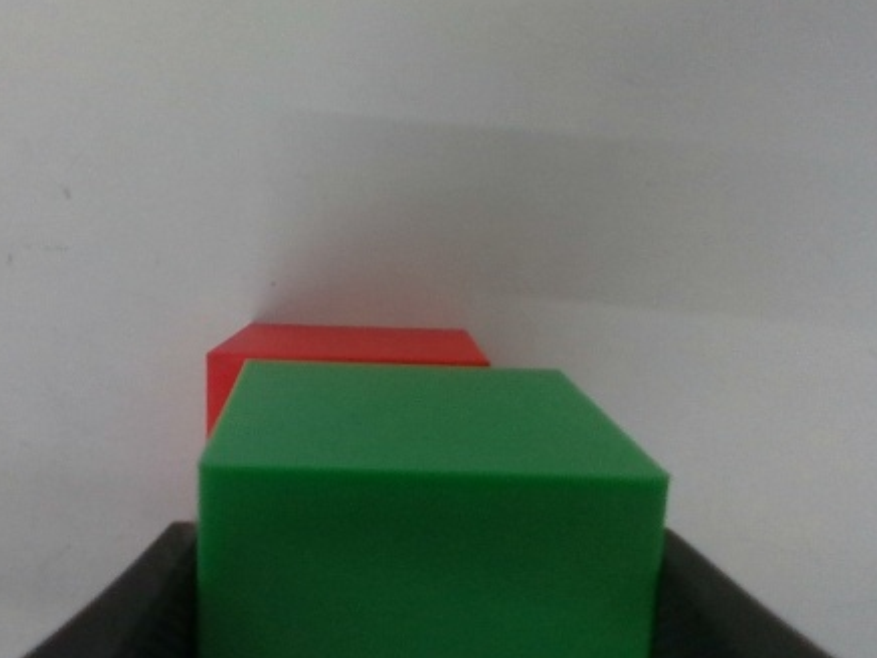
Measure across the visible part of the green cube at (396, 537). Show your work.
Physical size: about 5.3 cm
Endpoints: (200, 537), (662, 537)
Size in the image = 662 - 200 = 462 px
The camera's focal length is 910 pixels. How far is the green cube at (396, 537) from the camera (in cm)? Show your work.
Depth = focal length * physical size / size in the image = 910 * 5.3 / 462 = 10.4 cm
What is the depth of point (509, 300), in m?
0.21
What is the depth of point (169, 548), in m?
0.11
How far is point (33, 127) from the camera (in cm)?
20.6
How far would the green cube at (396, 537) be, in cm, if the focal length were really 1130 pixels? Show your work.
Depth = focal length * physical size / size in the image = 1130 * 5.3 / 462 = 13.0 cm
